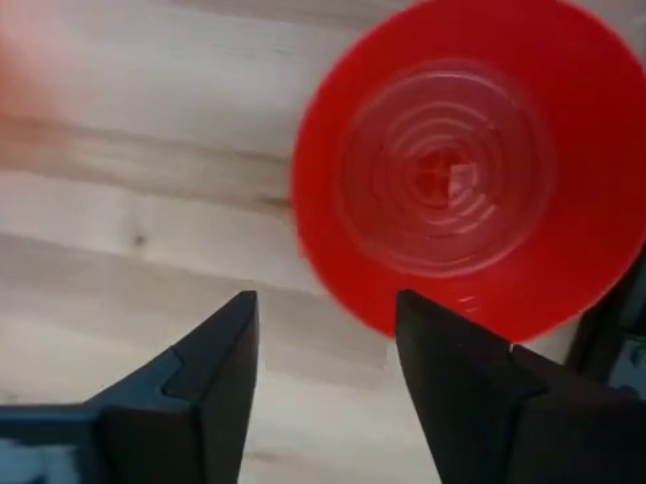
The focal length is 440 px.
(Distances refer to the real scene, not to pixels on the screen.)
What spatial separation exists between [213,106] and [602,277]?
16.5 centimetres

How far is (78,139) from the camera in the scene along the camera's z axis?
0.190 metres

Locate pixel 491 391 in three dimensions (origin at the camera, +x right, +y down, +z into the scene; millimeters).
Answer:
(25, 23, 67)

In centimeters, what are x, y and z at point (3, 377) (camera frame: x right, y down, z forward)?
(-17.2, 7.3, 22.4)

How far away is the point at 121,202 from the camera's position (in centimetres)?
19.8

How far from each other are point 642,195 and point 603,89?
0.127ft

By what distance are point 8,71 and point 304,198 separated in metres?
0.143

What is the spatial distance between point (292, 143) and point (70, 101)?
0.327ft

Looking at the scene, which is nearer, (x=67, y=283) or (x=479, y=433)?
(x=479, y=433)

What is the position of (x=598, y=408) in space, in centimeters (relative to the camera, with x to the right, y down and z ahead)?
(2.9, 1.8, 4.9)

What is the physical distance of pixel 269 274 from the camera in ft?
0.680

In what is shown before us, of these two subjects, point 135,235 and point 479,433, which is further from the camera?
point 135,235

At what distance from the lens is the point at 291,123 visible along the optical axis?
0.189 metres

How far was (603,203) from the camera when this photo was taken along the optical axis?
0.166 meters

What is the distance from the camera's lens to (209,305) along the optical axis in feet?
0.695

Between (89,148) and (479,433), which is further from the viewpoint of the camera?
(89,148)

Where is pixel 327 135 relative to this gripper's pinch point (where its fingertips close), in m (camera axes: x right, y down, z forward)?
(-0.002, -0.060, 0.064)

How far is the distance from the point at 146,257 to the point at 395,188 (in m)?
0.120

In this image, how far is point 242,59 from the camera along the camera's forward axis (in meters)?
0.182

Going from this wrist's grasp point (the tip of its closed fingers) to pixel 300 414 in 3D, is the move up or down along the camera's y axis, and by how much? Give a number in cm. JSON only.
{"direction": "down", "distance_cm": 7.1}

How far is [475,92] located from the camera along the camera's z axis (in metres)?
0.178

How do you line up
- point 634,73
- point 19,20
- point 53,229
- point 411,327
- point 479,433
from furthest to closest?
point 53,229, point 19,20, point 634,73, point 411,327, point 479,433

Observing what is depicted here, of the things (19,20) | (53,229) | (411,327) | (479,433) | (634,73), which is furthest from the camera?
(53,229)

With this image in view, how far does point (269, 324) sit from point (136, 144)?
0.341ft

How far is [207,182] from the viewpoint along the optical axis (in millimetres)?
195

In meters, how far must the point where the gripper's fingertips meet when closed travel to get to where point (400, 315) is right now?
0.015

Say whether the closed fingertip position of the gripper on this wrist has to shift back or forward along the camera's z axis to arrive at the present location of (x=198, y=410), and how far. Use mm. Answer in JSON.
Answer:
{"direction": "back", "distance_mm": 52}
